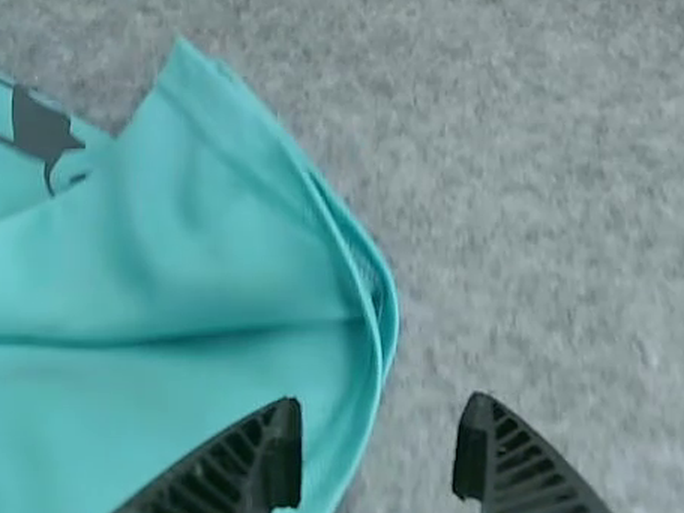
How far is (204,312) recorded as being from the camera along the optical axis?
0.230m

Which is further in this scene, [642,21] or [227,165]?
[642,21]

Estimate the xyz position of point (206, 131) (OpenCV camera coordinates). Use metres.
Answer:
(-0.048, -0.045, 0.247)

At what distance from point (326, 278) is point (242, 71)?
0.103 meters

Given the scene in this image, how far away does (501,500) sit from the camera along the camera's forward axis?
97 millimetres

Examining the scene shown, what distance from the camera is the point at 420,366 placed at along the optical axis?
23.3 cm

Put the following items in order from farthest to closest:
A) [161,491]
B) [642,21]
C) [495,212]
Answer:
[642,21], [495,212], [161,491]

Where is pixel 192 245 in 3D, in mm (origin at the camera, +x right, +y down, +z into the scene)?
(-51, -4, 234)

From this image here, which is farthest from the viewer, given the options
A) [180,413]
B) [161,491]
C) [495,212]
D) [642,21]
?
[642,21]

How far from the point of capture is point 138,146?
9.85 inches

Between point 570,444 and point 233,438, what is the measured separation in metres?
0.148

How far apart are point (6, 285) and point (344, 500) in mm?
132

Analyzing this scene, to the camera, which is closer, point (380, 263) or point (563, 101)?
point (380, 263)

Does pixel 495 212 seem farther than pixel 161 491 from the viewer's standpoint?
Yes

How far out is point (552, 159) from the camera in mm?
268

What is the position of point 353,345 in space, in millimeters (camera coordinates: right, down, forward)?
(4, 31, 232)

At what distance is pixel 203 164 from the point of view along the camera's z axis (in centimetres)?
24.4

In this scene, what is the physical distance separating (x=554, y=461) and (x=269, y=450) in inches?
1.80

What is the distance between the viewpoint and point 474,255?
251mm

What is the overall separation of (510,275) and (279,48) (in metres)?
0.134

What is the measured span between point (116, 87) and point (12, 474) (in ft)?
0.492

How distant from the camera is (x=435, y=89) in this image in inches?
11.05

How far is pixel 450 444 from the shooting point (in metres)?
0.223
